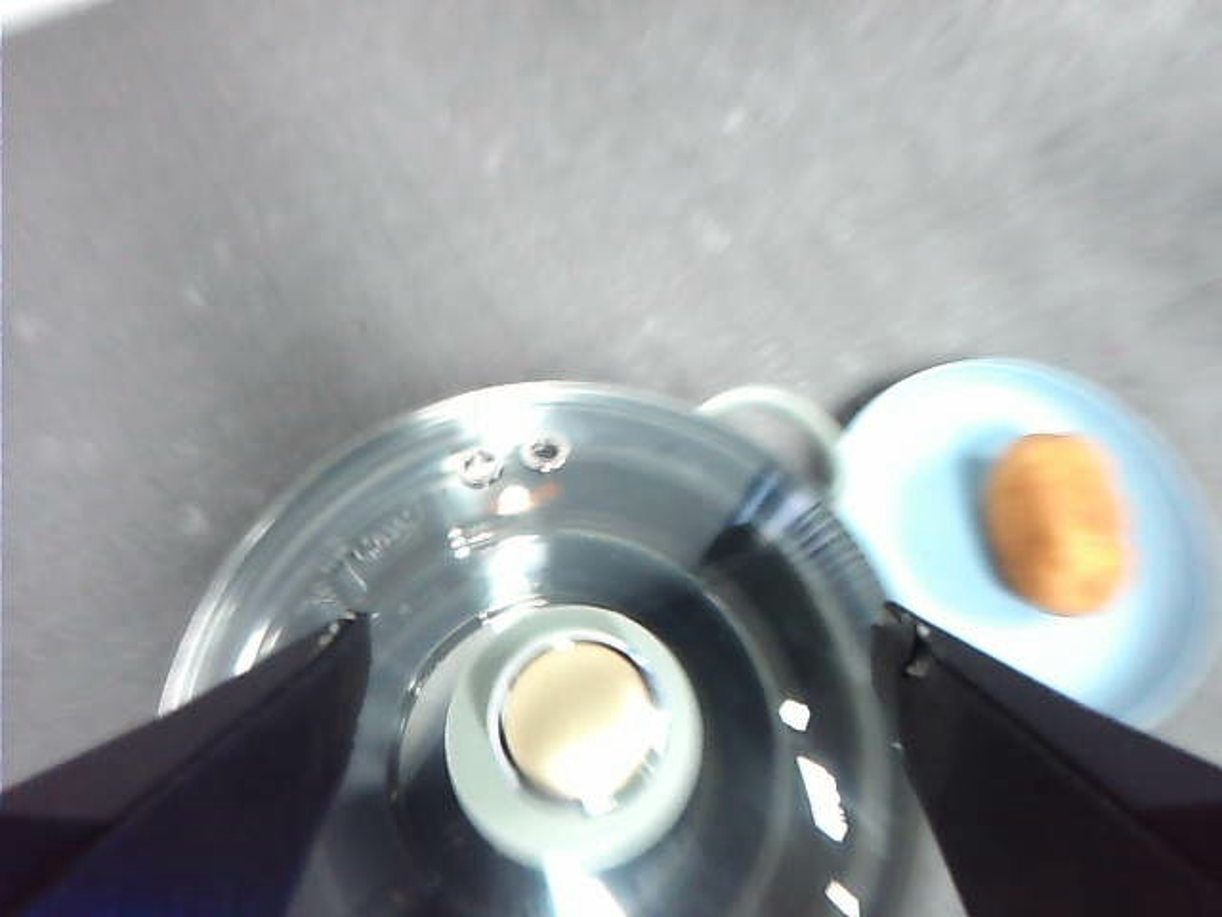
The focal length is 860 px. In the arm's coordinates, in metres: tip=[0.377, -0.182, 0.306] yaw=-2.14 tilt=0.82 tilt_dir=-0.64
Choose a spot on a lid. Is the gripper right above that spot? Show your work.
Lid: at (621, 717)
Spot straight below the gripper: (597, 742)
Gap right in the image: about 0.007 m
Gap up in the image: about 0.007 m
Image right, in the arm's axes = (cos(yaw), sin(yaw)) = (cos(-2.14), sin(-2.14)) = (-0.539, -0.842)
Image up, in the arm's axes = (-sin(yaw), cos(yaw)) = (0.842, -0.539)
Move = gap right * image right + gap up * image up = 0.007 * (-0.539, -0.842) + 0.007 * (0.842, -0.539) = (0.002, -0.010) m
Goal = tip + move = (0.377, -0.182) + (0.002, -0.010) = (0.379, -0.192) m
Distance to move = sqrt(0.002^2 + (-0.010)^2) = 0.010 m
Lined up (within 0.02 m)? 0.010 < 0.02, so yes
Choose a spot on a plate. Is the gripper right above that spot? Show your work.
Plate: at (919, 453)
Spot straight below the gripper: (597, 742)
Gap right in the image: about 0.179 m
Gap up in the image: about 0.176 m
Image right, in the arm's axes = (cos(yaw), sin(yaw)) = (cos(-2.14), sin(-2.14)) = (-0.539, -0.842)
Image up, in the arm's axes = (-sin(yaw), cos(yaw)) = (0.842, -0.539)
Move = gap right * image right + gap up * image up = 0.179 * (-0.539, -0.842) + 0.176 * (0.842, -0.539) = (0.052, -0.246) m
Goal = tip + move = (0.377, -0.182) + (0.052, -0.246) = (0.429, -0.428) m
Distance to move = sqrt(0.052^2 + (-0.246)^2) = 0.251 m
Lined up (within 0.02 m)? 0.251 >= 0.02, so no
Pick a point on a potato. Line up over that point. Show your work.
Potato: at (1054, 511)
Spot straight below the gripper: (597, 742)
Gap right in the image: about 0.219 m
Gap up in the image: about 0.125 m
Image right, in the arm's axes = (cos(yaw), sin(yaw)) = (cos(-2.14), sin(-2.14)) = (-0.539, -0.842)
Image up, in the arm's axes = (-sin(yaw), cos(yaw)) = (0.842, -0.539)
Move = gap right * image right + gap up * image up = 0.219 * (-0.539, -0.842) + 0.125 * (0.842, -0.539) = (-0.013, -0.252) m
Goal = tip + move = (0.377, -0.182) + (-0.013, -0.252) = (0.364, -0.434) m
Distance to move = sqrt((-0.013)^2 + (-0.252)^2) = 0.252 m
Already lined up (within 0.02 m)? 0.252 >= 0.02, so no
